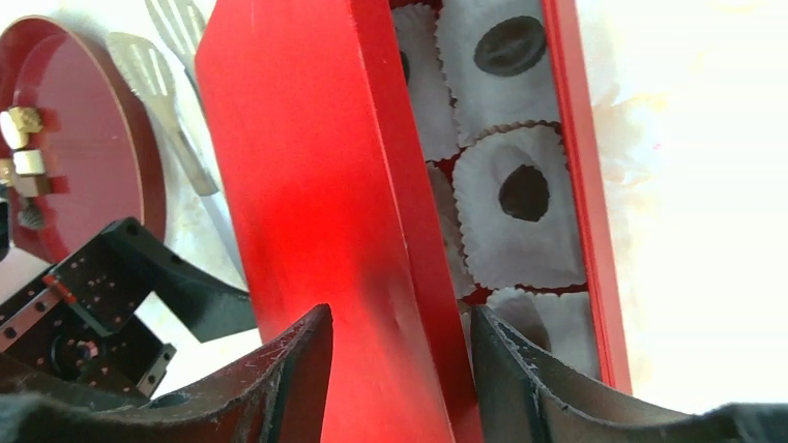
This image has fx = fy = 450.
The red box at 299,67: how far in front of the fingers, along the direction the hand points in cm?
Roughly 6.5 cm
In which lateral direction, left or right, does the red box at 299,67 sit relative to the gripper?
Left
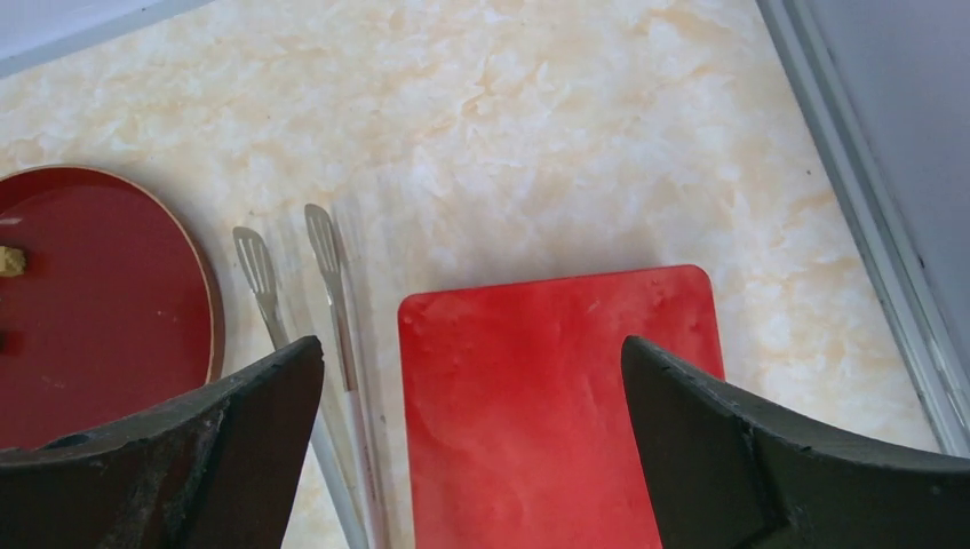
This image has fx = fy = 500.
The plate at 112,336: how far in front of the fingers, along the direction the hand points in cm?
Roughly 15.2 cm
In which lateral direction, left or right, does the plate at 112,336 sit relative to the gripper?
Left
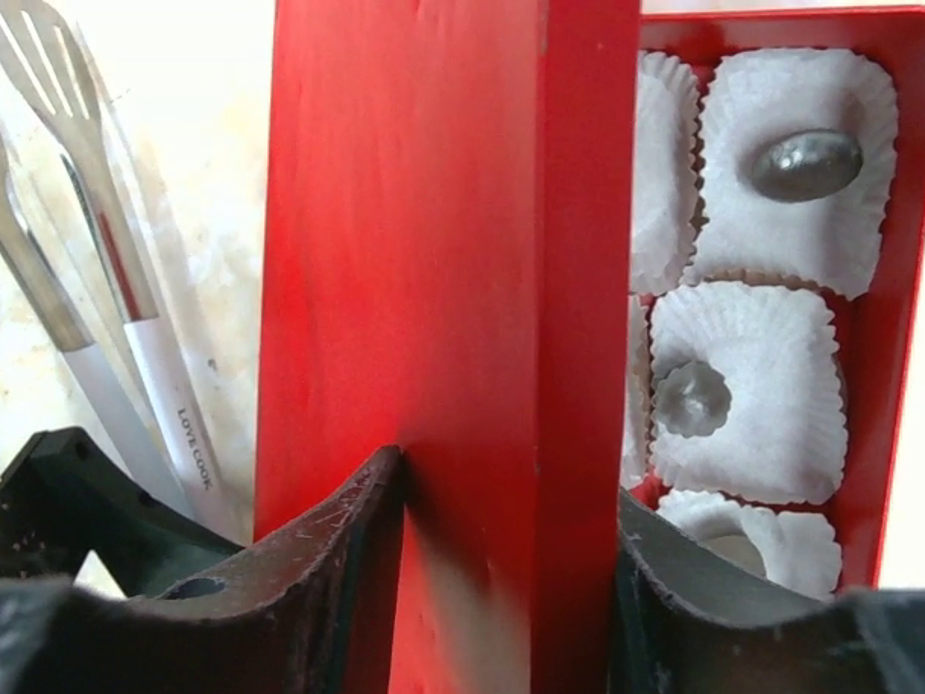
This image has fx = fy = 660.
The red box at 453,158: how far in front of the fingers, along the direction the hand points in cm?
Roughly 1.1 cm
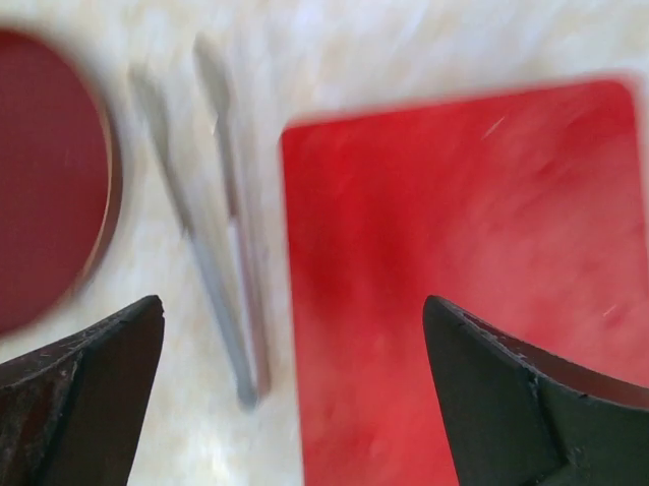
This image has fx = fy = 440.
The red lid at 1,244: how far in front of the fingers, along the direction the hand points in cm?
Roughly 19.0 cm
